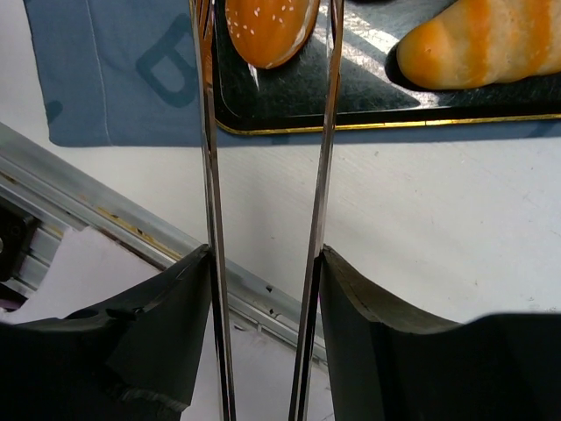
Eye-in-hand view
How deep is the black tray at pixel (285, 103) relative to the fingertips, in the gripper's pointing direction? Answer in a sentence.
Along where the gripper points, the separation between its tips and the black tray is 14 cm.

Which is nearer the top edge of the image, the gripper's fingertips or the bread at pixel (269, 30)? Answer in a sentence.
The bread at pixel (269, 30) is closer to the top edge than the gripper's fingertips.

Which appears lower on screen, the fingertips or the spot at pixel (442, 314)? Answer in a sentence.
In the camera image, the spot at pixel (442, 314) appears lower than the fingertips.

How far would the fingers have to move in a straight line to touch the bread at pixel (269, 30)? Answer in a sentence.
The bread at pixel (269, 30) sits 13 cm from the gripper's fingertips.

